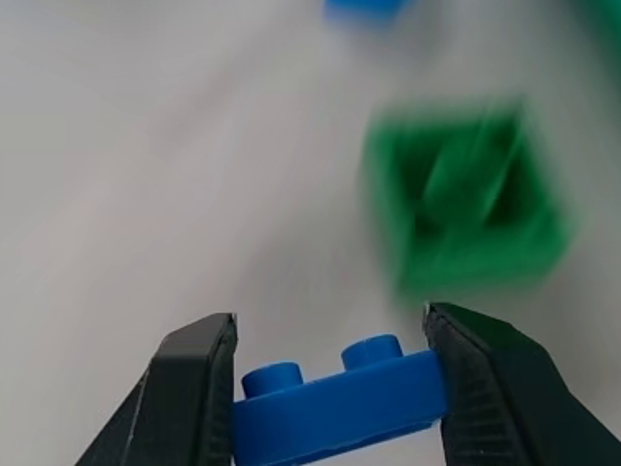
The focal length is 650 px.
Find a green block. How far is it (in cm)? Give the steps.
Location: (465, 205)
Edges: (374, 207), (547, 185)
Apparent size = √((547 - 374)² + (207 - 185)²) = 174 px
Real size ≈ 3.8 cm
Depth = focal length · real size / apparent size = 650 · 3.8 / 174 = 14.2 cm
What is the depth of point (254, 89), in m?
0.17
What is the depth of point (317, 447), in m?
0.09
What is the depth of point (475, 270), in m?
0.14
